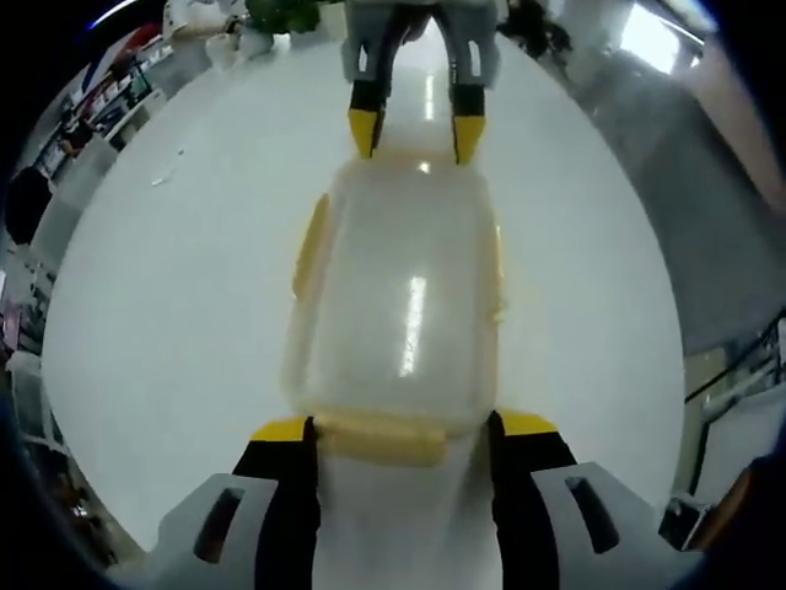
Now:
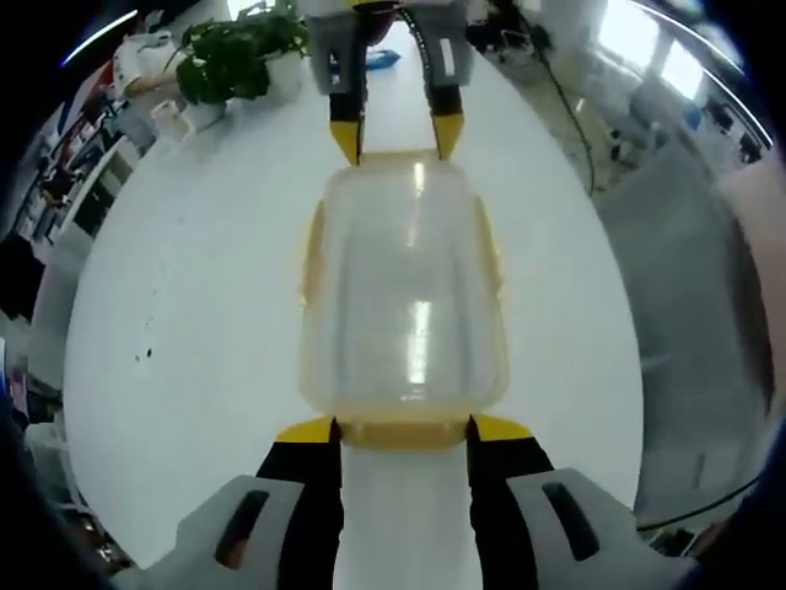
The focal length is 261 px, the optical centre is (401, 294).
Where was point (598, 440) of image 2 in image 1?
[604, 201]
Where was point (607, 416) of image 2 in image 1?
[605, 187]
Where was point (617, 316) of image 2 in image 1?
[594, 139]
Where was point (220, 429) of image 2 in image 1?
[231, 166]
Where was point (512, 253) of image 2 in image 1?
[498, 89]
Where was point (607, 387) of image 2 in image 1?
[597, 169]
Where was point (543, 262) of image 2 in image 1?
[523, 97]
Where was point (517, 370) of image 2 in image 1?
[507, 127]
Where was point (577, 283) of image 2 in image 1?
[553, 113]
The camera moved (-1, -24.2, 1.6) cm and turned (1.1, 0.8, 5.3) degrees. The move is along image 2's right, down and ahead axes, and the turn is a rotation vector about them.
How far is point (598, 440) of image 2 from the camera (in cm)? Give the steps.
Same point in image 1: (604, 201)
Lens distortion: too large to triangulate
Depth by eye ≈ 16.6 cm
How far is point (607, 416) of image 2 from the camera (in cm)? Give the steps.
Same point in image 1: (605, 187)
Lens distortion: too large to triangulate
Depth by eye ≈ 17.4 cm
